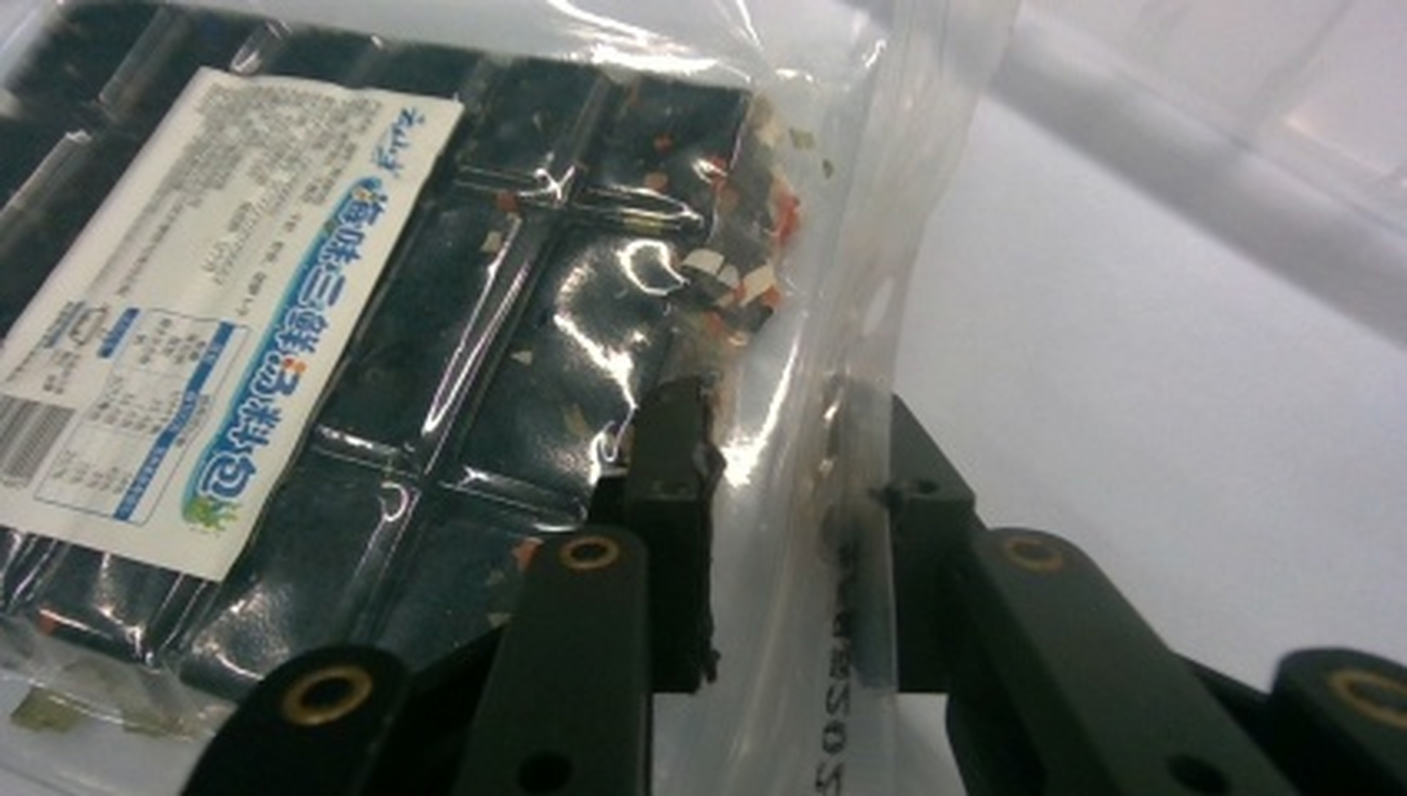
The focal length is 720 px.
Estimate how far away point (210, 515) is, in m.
0.106
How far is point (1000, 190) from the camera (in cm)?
14.2
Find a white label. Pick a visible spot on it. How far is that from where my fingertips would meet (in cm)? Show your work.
Where the fingertips would meet: pixel (759, 439), depth: about 11.2 cm
White label: pixel (214, 300), depth: about 12.3 cm
Forward = object depth - fingertip depth = 12.3 - 11.2 = 1.1 cm
Right of the fingertips: about -9.2 cm
Down from the fingertips: about -2.3 cm
Straight-line distance = sqrt(forward^2 + right^2 + down^2) = sqrt(1.1^2 + (-9.2)^2 + (-2.3)^2) = 9.5 cm
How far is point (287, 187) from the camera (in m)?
0.133
